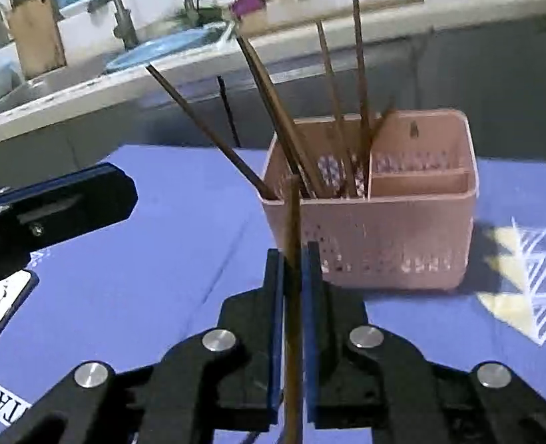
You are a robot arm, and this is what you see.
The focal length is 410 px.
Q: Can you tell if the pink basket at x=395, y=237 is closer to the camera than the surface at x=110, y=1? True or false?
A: True
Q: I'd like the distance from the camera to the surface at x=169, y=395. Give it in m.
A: Roughly 0.068 meters
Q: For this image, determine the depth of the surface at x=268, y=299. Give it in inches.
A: Roughly 3.9 inches
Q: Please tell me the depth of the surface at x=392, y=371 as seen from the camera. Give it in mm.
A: Roughly 72 millimeters
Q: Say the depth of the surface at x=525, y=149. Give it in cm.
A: Roughly 83.7 centimeters
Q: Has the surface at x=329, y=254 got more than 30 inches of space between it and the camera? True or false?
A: False
